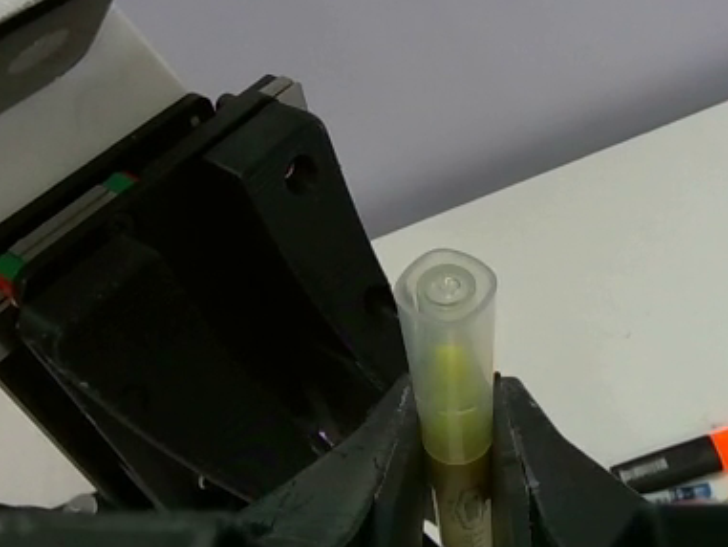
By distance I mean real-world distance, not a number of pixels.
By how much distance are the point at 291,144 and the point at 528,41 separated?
1.735 feet

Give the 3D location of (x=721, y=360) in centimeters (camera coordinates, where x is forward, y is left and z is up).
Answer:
(53.5, -26.7, -6.5)

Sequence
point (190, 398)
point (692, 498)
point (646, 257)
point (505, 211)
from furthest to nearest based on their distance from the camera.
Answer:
point (505, 211) → point (646, 257) → point (692, 498) → point (190, 398)

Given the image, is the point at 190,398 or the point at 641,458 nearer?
the point at 190,398

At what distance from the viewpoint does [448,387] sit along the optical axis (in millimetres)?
113

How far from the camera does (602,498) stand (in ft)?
0.262

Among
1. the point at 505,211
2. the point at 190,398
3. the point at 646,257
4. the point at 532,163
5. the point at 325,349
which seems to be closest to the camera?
the point at 190,398

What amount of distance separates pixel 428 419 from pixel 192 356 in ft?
0.145

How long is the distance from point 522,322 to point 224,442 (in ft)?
1.613

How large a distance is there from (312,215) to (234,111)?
26 millimetres

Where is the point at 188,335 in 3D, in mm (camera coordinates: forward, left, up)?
(135, 30, -11)

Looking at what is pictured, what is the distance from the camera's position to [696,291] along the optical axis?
57.5 centimetres

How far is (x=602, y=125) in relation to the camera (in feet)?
2.334

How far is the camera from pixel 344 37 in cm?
58.3

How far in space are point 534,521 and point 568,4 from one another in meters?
0.602

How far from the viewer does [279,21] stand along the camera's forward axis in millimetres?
562

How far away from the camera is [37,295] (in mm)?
129

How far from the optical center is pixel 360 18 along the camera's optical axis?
0.573 meters

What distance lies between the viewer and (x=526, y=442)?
0.328 ft

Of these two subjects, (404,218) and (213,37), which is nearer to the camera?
(213,37)

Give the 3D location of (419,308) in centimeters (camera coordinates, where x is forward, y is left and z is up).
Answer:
(10.5, -0.8, -0.5)

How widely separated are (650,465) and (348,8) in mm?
394

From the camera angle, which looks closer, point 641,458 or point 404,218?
point 641,458
